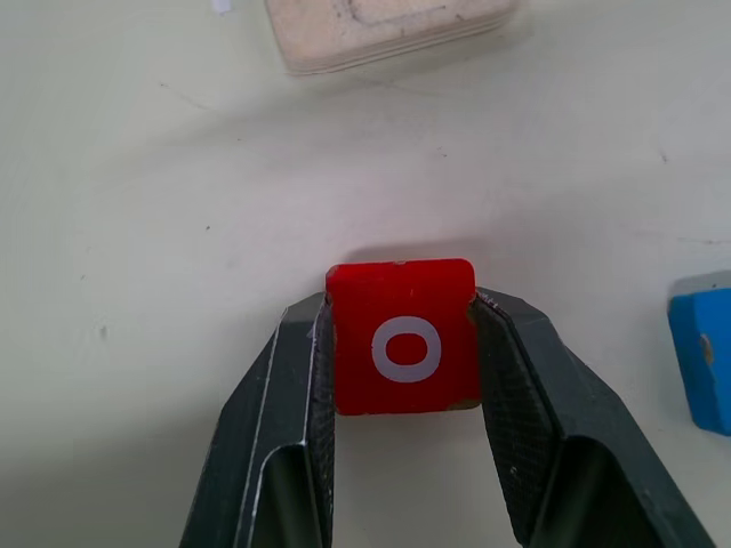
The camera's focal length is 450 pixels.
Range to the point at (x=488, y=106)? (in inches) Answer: 4.4 in or so.
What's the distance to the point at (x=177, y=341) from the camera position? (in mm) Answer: About 106 mm.
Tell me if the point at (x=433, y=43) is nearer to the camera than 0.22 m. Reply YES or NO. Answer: YES.
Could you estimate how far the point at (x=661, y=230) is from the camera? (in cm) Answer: 10.9 cm or so.
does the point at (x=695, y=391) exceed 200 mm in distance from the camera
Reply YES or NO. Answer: NO.
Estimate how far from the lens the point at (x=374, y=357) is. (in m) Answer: Somewhere near 0.093 m.
